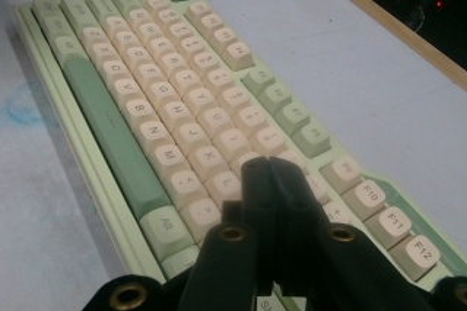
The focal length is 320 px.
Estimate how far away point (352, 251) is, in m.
0.067
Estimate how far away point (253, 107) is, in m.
0.196
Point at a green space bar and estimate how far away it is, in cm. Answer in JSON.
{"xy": [146, 197], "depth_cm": 15.1}
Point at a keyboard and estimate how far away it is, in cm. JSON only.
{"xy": [174, 105], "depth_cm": 18.8}
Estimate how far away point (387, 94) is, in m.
0.310
